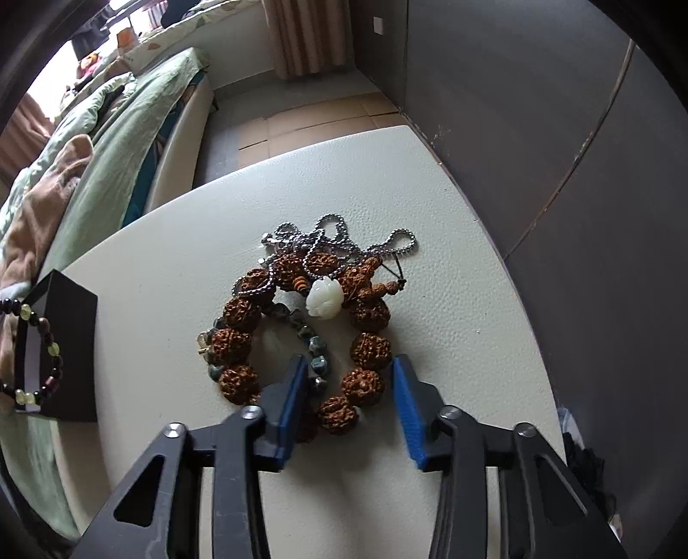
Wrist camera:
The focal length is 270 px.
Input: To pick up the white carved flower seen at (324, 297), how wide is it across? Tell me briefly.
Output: Probably around 0.016 meters.
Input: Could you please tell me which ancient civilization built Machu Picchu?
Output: The Inca civilization
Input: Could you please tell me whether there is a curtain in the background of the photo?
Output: Yes, a brownish curtain hangs in the background.
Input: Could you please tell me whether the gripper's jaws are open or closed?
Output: They are open.
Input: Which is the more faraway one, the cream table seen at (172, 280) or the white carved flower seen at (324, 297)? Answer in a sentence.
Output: The more distant is the cream table.
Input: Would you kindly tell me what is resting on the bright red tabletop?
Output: The tabletop is actually white, and brown beaded jewelry with a metal chain is resting on it.
